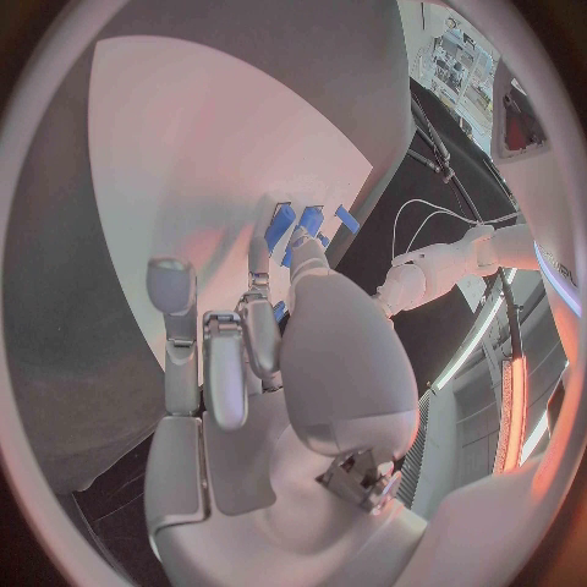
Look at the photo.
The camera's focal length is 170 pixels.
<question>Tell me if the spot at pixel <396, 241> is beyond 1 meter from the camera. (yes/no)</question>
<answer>no</answer>
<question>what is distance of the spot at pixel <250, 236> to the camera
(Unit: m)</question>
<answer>0.136 meters</answer>
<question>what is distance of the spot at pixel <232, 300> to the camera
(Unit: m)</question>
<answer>0.181 meters</answer>
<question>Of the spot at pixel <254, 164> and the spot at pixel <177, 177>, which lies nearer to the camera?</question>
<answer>the spot at pixel <177, 177></answer>
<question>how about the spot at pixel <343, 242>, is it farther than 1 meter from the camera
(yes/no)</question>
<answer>no</answer>
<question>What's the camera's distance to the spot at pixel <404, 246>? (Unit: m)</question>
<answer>0.599 meters</answer>
